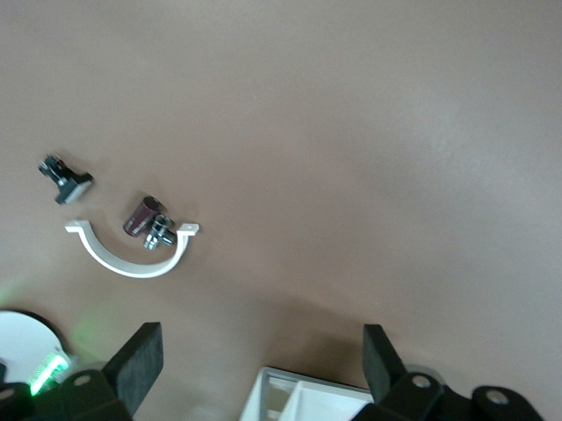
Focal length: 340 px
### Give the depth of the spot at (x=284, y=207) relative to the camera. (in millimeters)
501 millimeters

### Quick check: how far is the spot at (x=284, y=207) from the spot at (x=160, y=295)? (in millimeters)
275 millimeters

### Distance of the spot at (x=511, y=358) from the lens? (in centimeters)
63.0 centimeters

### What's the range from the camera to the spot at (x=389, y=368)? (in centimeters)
11.4 centimeters

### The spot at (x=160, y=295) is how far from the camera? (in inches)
23.1 inches

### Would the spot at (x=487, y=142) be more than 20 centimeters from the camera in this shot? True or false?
true

